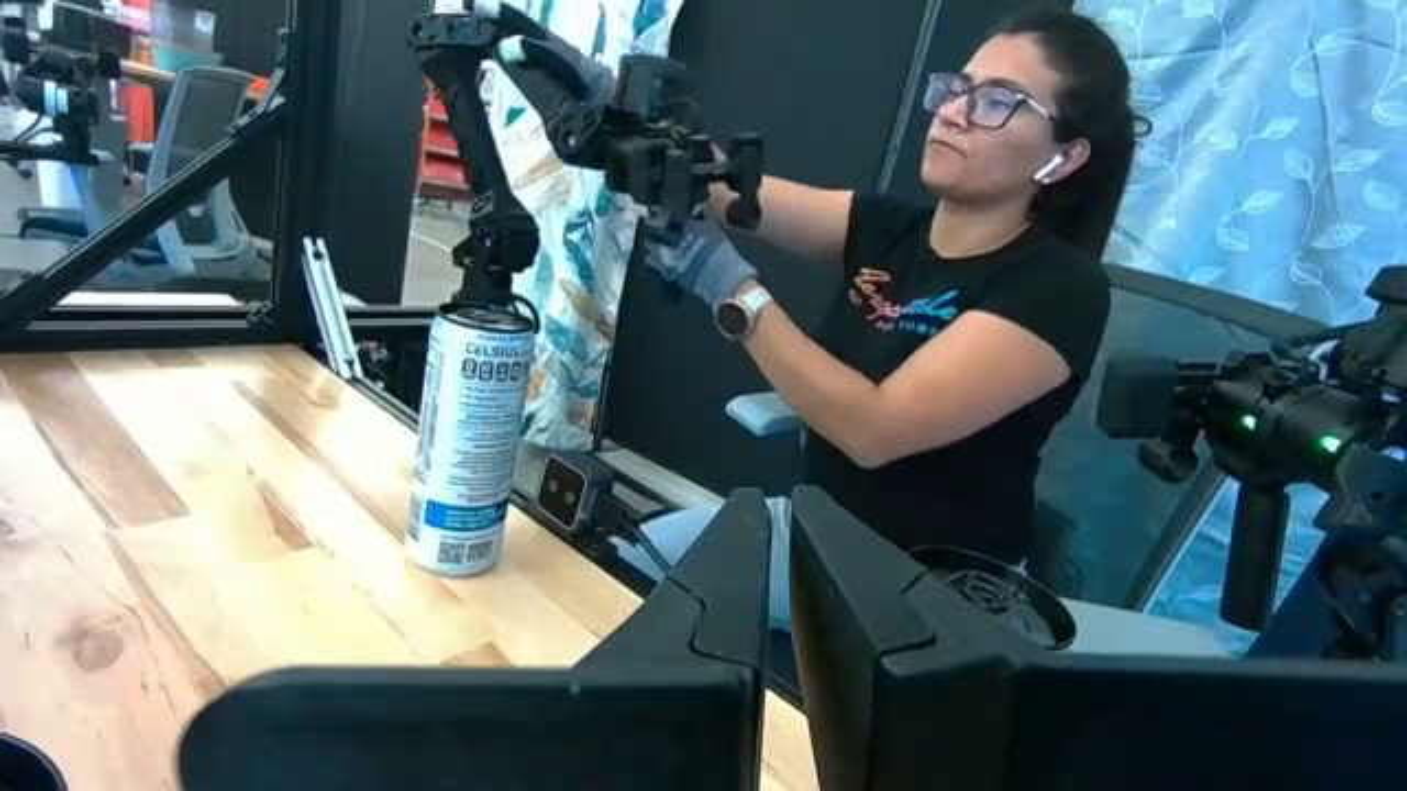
Question: Determine the physical width of the can @ (480, 337). In mm, please. A rough figure will do. Reply in plain English.
Answer: 56 millimetres wide.

Question: Length of the can @ (480, 337) (longest side)? In mm, please. A rough figure will do. Reply in plain English.
Answer: About 160 millimetres, I think.

Question: Which is nearer in depth, the can @ (480, 337) or the black post @ (315, 135)? Reply in plain English.
Answer: It looks like the can is nearer.

